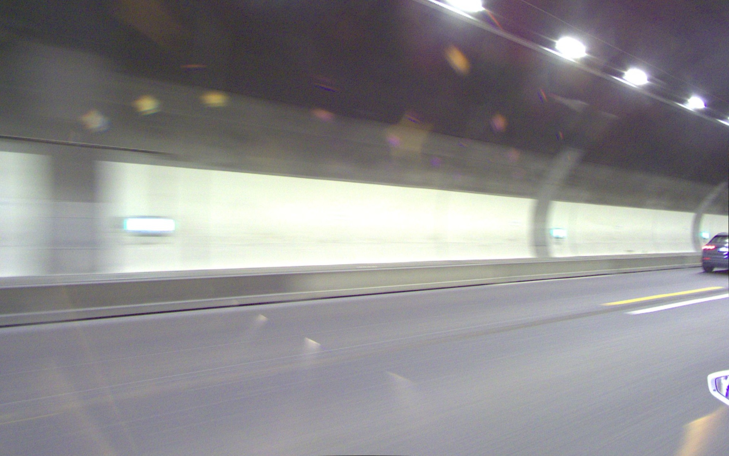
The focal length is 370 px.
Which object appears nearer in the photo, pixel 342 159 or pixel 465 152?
pixel 342 159

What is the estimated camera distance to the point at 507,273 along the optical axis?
34.8 feet

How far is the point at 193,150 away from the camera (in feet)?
36.0

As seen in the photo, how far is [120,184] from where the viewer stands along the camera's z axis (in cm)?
1037

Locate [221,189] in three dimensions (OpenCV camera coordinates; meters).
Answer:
(-4.57, -1.26, 11.74)

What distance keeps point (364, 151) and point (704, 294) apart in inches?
410

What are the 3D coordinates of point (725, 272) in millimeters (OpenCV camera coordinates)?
(14159, 1581, 14775)

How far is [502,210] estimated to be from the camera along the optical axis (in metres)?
18.3

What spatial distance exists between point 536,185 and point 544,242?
3221mm

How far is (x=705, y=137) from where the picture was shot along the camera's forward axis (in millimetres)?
21811

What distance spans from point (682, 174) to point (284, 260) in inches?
1072

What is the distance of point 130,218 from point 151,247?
3.13ft

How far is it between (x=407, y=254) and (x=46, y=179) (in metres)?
11.7

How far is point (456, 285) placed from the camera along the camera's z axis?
954 centimetres

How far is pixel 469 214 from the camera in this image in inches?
685

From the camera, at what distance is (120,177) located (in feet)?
33.9

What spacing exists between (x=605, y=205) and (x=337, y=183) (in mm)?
18152

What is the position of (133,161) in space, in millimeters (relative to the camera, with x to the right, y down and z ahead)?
(-6482, -1846, 10375)

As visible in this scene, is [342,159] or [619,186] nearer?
[342,159]

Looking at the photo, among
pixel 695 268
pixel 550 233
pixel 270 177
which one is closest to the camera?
pixel 270 177

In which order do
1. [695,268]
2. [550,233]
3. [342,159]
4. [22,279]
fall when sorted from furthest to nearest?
[550,233], [695,268], [342,159], [22,279]

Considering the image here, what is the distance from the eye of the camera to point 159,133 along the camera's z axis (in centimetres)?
1033

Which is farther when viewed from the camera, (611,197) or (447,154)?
(611,197)
